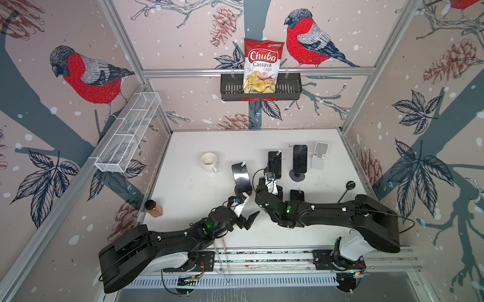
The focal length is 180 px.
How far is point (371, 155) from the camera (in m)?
1.00
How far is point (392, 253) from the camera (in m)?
0.45
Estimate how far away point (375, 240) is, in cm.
43.5
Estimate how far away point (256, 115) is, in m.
1.20
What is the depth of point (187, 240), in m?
0.56
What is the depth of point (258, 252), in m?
0.78
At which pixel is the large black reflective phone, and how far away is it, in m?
(240, 172), 0.876 m
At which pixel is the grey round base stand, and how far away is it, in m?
(297, 177), 1.001 m
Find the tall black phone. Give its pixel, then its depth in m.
(300, 161), 0.943 m
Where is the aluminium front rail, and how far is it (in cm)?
(300, 262), 75.8 cm
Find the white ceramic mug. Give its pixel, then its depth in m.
(208, 159), 1.002 m
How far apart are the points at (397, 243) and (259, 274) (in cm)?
50.3
